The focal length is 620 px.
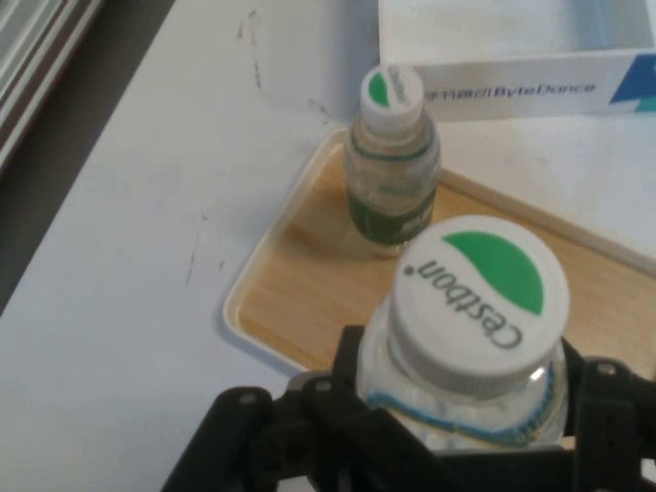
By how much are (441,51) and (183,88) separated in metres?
0.226

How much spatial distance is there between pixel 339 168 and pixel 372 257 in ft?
0.270

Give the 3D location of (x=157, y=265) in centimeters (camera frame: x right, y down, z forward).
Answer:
(-13.6, 1.7, 49.4)

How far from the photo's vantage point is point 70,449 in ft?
1.479

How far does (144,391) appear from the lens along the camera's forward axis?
1.509 ft

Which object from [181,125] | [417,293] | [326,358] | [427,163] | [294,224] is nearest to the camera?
[417,293]

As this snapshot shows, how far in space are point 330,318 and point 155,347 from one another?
135 millimetres

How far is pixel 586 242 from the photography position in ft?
1.508

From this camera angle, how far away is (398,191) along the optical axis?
366 mm

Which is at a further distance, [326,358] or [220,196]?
[220,196]

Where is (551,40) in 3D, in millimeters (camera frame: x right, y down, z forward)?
(188, -173, 528)

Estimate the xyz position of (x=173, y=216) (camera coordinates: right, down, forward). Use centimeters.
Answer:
(-12.7, -2.3, 50.7)

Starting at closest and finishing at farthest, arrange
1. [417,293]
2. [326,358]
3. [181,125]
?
[417,293], [326,358], [181,125]

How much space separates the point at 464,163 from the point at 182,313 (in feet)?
0.827

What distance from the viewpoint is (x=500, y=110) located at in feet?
1.630

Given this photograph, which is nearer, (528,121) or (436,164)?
(436,164)

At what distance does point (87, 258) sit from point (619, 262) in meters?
0.409

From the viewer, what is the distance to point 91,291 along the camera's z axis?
49.2 centimetres

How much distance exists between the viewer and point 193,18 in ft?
1.880

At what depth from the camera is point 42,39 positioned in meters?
0.576

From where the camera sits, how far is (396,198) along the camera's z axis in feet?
1.221

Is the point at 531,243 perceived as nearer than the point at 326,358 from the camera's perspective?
Yes

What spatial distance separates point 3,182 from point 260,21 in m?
0.269
